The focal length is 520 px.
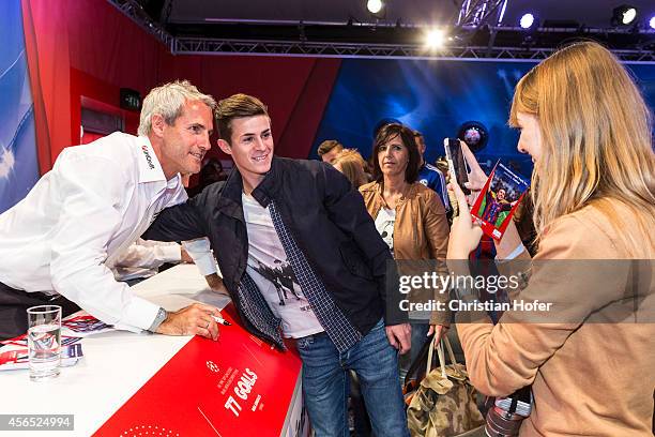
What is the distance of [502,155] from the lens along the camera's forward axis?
830 cm

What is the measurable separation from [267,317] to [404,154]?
4.41 feet

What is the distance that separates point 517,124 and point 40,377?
1.20 m

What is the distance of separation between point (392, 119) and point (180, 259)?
6.04 meters

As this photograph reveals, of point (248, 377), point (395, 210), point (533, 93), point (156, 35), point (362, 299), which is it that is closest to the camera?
point (533, 93)

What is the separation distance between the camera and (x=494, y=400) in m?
1.18

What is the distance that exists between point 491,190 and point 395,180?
167 cm

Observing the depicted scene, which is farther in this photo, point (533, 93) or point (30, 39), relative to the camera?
point (30, 39)

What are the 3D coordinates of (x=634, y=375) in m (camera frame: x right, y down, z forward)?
(0.55, 0.28, 0.95)

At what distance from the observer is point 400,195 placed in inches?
112

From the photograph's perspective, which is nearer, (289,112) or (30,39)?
(30,39)

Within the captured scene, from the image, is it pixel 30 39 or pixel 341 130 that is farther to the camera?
pixel 341 130

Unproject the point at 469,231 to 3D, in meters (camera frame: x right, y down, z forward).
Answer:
(0.33, 0.03, 1.22)

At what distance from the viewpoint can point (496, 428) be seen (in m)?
1.17

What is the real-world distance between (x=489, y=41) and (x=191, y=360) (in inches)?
300

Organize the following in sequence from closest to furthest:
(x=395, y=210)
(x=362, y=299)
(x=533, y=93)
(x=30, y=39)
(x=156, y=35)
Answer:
(x=533, y=93)
(x=362, y=299)
(x=395, y=210)
(x=30, y=39)
(x=156, y=35)

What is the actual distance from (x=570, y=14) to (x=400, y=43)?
243cm

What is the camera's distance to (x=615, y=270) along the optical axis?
91cm

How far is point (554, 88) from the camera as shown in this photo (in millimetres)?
1011

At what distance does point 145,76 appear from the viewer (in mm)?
7047

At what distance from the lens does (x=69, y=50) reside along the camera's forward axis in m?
4.97

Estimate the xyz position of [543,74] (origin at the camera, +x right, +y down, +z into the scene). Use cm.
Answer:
(43, -29, 105)

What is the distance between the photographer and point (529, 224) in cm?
214
